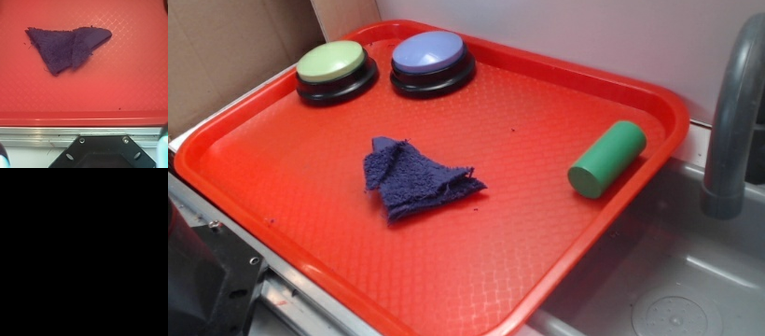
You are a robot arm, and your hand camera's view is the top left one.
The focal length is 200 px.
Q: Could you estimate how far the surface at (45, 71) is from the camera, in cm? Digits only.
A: 31
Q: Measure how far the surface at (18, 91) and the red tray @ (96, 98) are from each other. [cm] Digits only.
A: 12
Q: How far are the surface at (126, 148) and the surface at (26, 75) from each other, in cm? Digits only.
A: 19
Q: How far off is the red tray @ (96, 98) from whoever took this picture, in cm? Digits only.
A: 31
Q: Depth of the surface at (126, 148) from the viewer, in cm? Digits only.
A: 28
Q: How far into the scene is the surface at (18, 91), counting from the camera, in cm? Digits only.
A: 31
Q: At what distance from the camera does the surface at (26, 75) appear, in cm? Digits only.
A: 31
